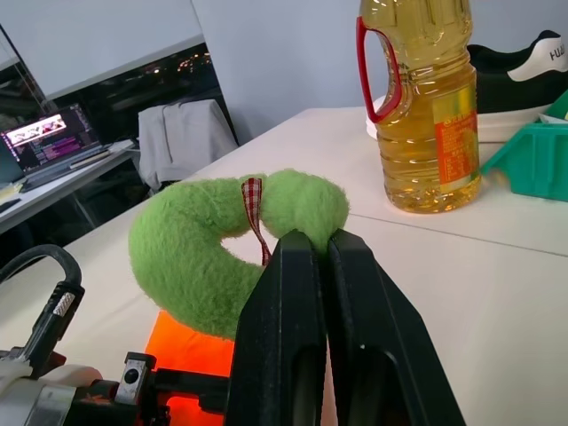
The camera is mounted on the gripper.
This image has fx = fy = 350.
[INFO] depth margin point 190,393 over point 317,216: 9.4cm
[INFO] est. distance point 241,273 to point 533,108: 45.8cm
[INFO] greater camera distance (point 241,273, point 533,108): Point 533,108
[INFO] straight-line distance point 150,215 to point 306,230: 4.4cm
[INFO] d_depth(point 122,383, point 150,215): 7.1cm
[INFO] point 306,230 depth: 9.0cm
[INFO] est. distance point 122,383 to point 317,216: 14.4cm
